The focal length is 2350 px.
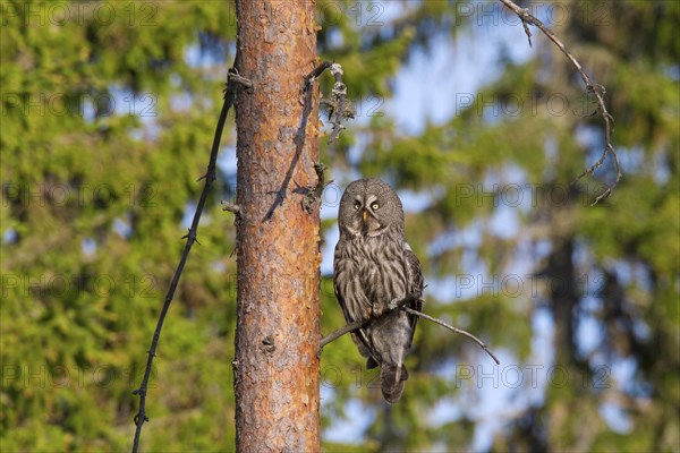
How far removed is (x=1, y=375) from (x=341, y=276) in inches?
238

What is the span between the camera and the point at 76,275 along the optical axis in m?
19.9

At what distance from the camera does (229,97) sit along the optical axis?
9.53m

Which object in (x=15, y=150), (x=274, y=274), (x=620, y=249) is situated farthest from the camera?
(x=620, y=249)

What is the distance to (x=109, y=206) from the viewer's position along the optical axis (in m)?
20.3

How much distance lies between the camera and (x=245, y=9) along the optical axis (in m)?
9.42

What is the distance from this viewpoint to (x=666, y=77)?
32.0 metres

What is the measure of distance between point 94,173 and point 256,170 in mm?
11193

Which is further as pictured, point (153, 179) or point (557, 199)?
point (557, 199)

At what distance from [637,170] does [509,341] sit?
3.75m

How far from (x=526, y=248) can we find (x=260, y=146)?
2331 cm

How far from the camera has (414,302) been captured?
44.7ft

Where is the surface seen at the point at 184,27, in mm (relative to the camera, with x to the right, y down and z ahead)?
(-1406, -1794, 21203)

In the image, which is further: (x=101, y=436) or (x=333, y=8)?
(x=333, y=8)

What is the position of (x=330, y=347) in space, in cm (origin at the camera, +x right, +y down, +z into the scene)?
(-8, 104, 2027)

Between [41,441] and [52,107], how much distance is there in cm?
314

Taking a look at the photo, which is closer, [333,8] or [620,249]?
[333,8]

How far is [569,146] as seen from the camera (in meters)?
32.1

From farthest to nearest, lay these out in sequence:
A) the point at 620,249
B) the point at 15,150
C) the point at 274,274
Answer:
1. the point at 620,249
2. the point at 15,150
3. the point at 274,274

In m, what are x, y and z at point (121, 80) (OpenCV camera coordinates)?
(-2.05, -1.37, 22.06)

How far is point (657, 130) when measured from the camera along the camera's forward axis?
3222 centimetres

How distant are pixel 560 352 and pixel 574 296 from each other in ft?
3.37

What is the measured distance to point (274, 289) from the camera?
9.14 metres
